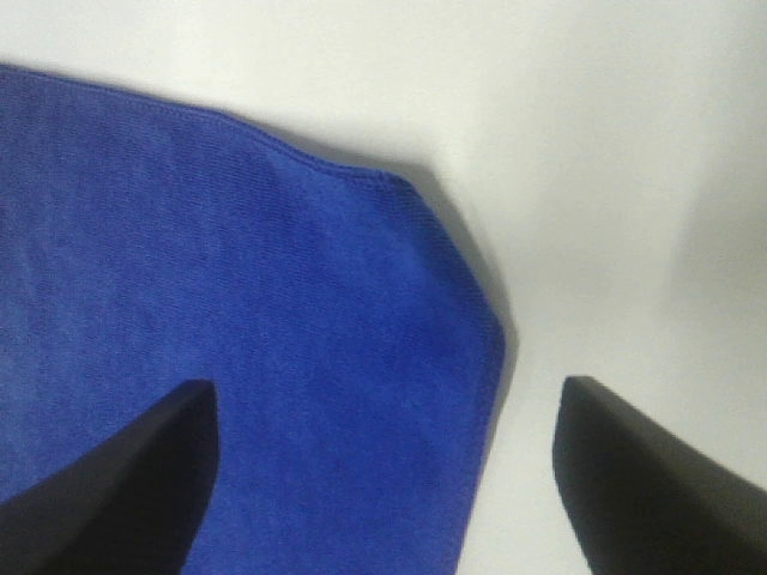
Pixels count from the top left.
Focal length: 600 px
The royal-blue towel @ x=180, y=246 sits 0.229 m from the camera.
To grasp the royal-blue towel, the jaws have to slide left.
